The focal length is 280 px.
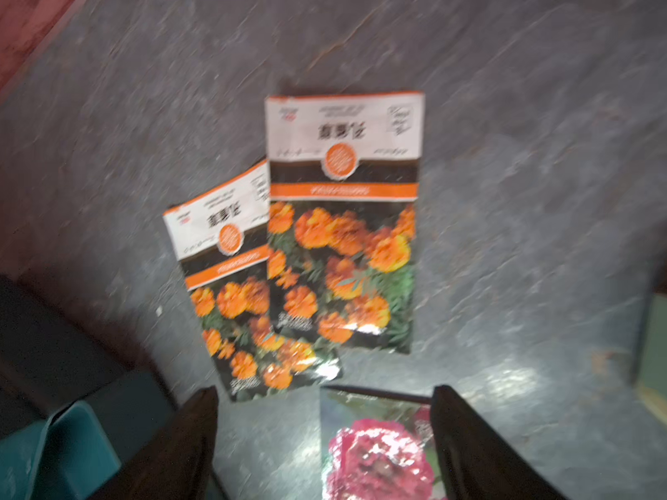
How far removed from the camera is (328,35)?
0.206m

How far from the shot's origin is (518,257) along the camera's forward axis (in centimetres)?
19.1

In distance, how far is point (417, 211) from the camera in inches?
7.99

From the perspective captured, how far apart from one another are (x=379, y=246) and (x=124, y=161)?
253mm

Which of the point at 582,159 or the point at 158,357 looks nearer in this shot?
the point at 582,159

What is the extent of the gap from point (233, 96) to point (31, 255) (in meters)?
0.298

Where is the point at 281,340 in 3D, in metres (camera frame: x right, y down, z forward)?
(-0.044, 0.070, 0.232)

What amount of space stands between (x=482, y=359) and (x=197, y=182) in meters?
0.261

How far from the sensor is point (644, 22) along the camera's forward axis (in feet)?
0.542

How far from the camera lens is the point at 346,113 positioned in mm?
204

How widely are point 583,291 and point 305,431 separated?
0.224 metres

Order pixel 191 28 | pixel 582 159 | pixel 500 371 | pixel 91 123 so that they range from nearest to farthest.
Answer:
pixel 582 159, pixel 500 371, pixel 191 28, pixel 91 123

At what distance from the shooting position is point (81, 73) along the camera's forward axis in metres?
0.262

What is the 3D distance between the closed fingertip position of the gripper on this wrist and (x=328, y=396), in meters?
0.148

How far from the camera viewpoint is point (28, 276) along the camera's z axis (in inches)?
12.01

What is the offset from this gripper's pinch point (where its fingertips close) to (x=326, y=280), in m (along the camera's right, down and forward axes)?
(-0.002, -0.028, 0.118)

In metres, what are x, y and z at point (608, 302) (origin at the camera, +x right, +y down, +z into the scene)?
(0.169, 0.030, 0.182)

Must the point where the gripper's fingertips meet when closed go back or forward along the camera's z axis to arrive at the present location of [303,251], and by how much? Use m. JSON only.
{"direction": "forward", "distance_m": 0.120}

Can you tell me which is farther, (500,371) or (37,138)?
(37,138)

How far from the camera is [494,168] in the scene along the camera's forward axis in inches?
7.44

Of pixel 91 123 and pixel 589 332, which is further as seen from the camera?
pixel 91 123

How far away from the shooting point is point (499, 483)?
6.3 centimetres

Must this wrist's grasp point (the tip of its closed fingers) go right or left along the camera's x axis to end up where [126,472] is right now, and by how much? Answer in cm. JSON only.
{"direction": "left", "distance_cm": 4.2}

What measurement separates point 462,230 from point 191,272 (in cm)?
22.4

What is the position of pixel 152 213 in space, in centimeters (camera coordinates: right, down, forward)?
(-17.2, -3.2, 25.7)

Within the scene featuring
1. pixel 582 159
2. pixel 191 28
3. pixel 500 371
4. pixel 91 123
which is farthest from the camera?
pixel 91 123

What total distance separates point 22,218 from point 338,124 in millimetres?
373
